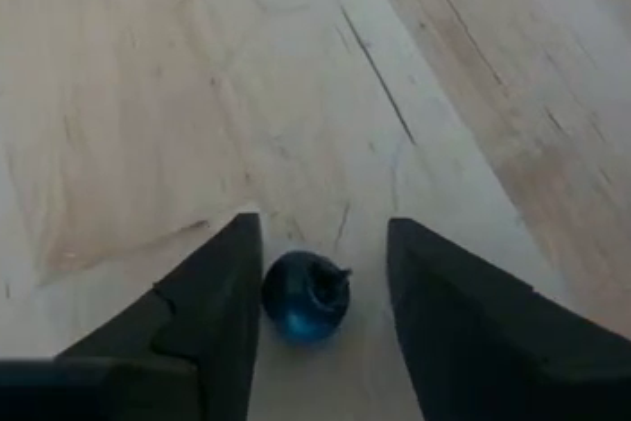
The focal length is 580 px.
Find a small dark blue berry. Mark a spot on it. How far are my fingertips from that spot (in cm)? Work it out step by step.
Where the fingertips would meet: at (326, 241), depth ≈ 11.0 cm
Small dark blue berry: at (305, 300), depth ≈ 9.9 cm
Forward = object depth - fingertip depth = 9.9 - 11.0 = -1.1 cm
Right of the fingertips ≈ -0.4 cm
Down from the fingertips ≈ 0.8 cm
Distance = √(forward² + right² + down²) = √((-1.1)² + (-0.4)² + 0.8²) = 1.4 cm
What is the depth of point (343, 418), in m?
0.10
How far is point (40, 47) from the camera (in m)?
0.13
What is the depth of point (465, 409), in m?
0.07
